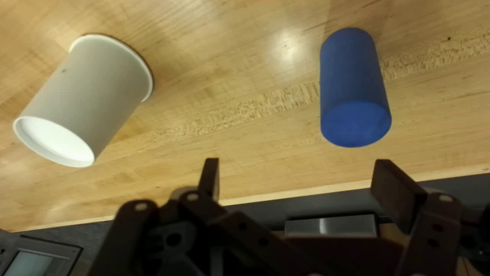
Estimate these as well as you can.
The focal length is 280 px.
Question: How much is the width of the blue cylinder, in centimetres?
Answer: roughly 3.5 cm

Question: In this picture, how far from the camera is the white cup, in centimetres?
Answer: roughly 20.3 cm

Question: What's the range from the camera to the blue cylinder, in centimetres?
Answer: roughly 14.9 cm

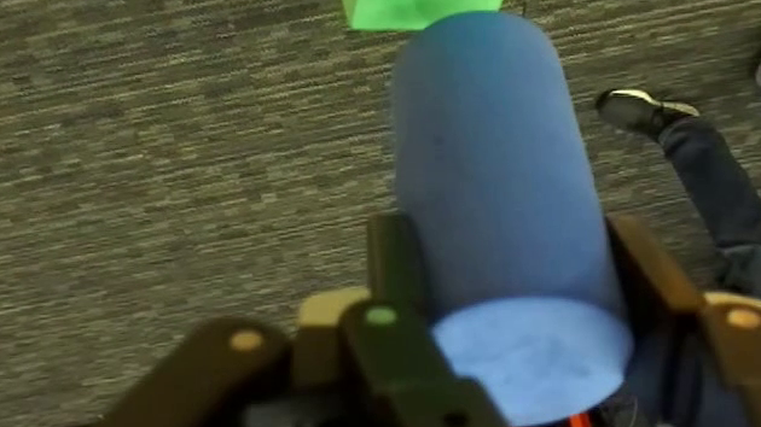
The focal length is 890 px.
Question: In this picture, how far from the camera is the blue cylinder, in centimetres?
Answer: roughly 15.7 cm

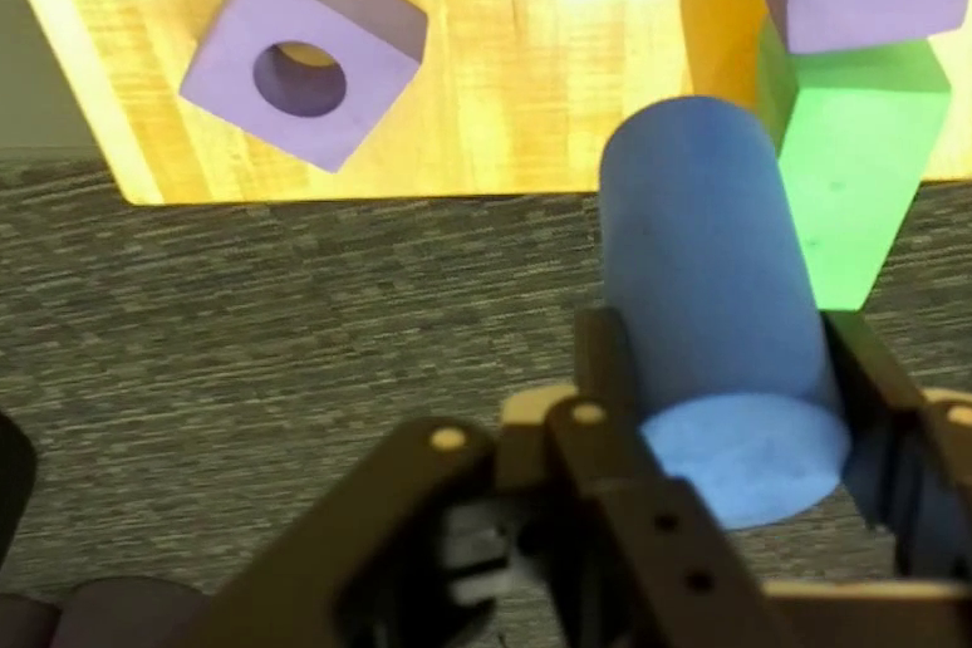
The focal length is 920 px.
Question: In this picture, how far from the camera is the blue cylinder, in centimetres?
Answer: roughly 16.9 cm

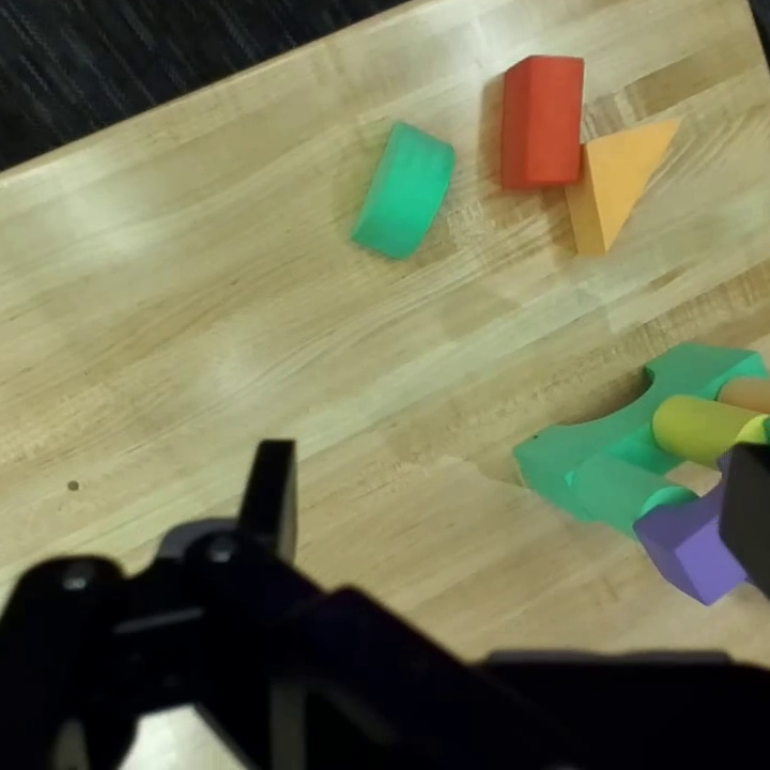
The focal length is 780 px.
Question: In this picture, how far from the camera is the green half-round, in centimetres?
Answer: roughly 46.5 cm

